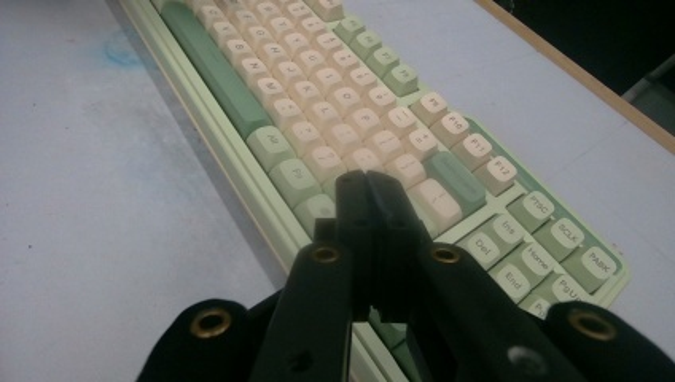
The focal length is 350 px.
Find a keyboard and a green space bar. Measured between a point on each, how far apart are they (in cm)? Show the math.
Keyboard: pixel (312, 107), depth ≈ 19.3 cm
Green space bar: pixel (238, 101), depth ≈ 18.4 cm
Offset across the image ≈ 3.9 cm
Depth offset = 19.3 - 18.4 = 0.9 cm
Distance = √(offset across the image² + depth offset²) = √(3.9² + 0.9²) = 4.0 cm
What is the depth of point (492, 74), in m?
0.335
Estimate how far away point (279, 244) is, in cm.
15.8
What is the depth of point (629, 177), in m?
0.293
